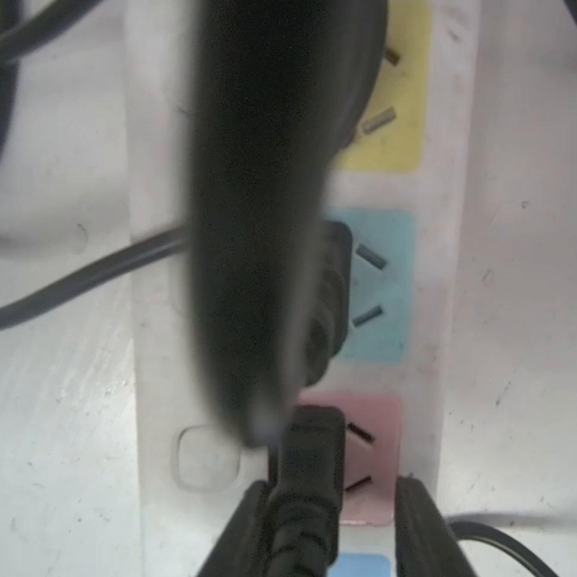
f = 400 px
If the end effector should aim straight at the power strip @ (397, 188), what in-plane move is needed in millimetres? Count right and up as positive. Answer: +17, +61
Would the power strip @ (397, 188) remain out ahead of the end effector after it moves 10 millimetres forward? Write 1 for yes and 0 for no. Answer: 1
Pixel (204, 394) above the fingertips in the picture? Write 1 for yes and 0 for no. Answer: 1
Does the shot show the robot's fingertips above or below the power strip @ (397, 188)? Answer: below
